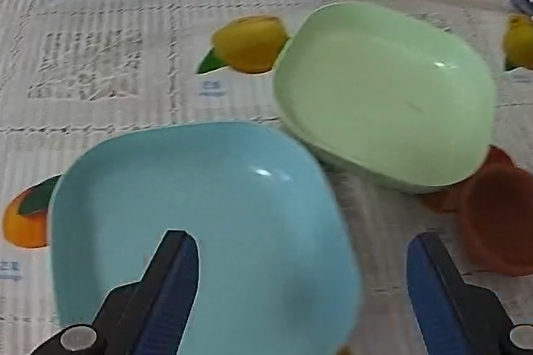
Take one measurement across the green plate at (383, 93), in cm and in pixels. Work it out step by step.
Real span ≈ 14.8 cm
Edges: (281, 53), (490, 138)
Span in pixels = √((490 - 281)² + (138 - 53)²) = 226 px
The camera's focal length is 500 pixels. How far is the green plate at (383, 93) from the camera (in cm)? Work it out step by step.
Distance from the camera = focal length × real span / span in pixels = 500 × 14.8 / 226 = 32.7 cm
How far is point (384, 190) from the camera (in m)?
0.296
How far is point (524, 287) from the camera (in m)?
0.265
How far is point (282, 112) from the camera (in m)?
0.292
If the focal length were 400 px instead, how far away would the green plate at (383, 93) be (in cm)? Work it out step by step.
Distance from the camera = focal length × real span / span in pixels = 400 × 14.8 / 226 = 26.2 cm
